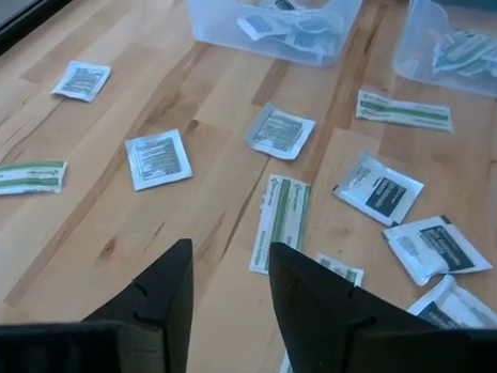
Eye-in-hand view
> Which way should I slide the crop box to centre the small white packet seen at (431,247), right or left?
right
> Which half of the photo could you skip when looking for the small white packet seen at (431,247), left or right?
left
